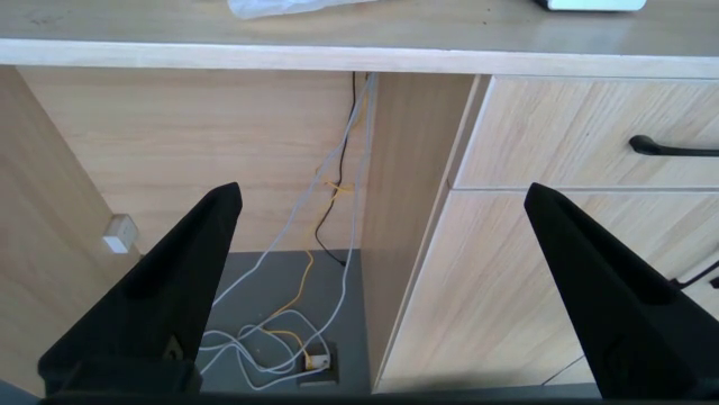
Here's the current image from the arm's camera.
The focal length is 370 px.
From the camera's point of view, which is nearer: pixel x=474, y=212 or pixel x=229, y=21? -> Should be pixel x=229, y=21.
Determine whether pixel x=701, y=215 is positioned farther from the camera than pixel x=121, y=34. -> yes
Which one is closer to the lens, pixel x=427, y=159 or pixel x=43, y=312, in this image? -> Pixel x=427, y=159 is the nearer one.
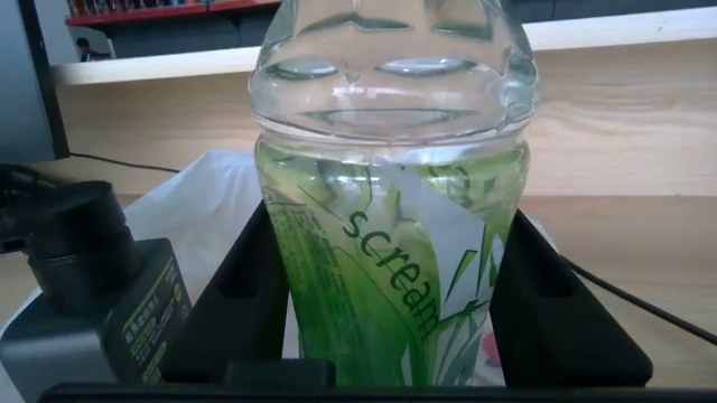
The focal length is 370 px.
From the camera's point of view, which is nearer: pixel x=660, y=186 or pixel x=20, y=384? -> Should be pixel x=20, y=384.
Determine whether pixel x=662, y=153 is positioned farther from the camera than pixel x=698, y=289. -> yes
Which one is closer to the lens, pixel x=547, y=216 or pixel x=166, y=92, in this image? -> Pixel x=547, y=216 is the nearer one.
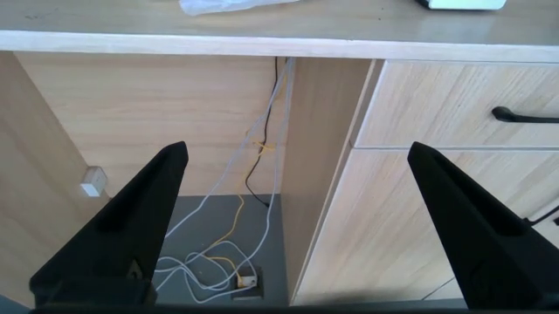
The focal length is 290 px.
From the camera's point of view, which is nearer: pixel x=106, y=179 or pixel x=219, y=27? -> Should be pixel x=219, y=27.
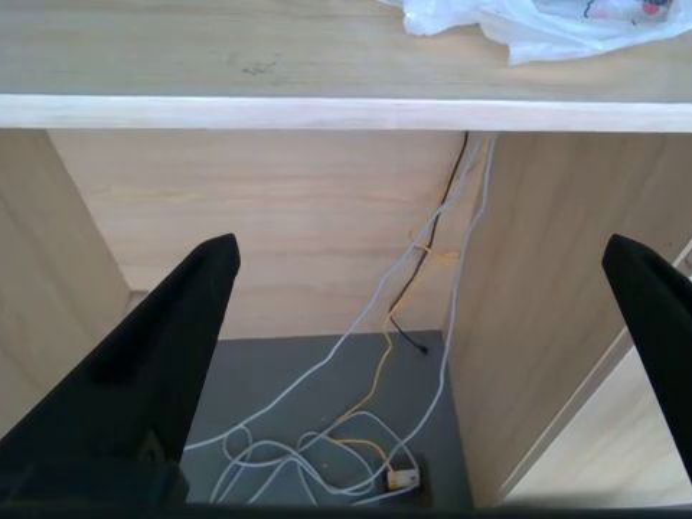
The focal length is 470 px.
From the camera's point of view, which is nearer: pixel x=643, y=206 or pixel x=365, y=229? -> Should be pixel x=643, y=206.
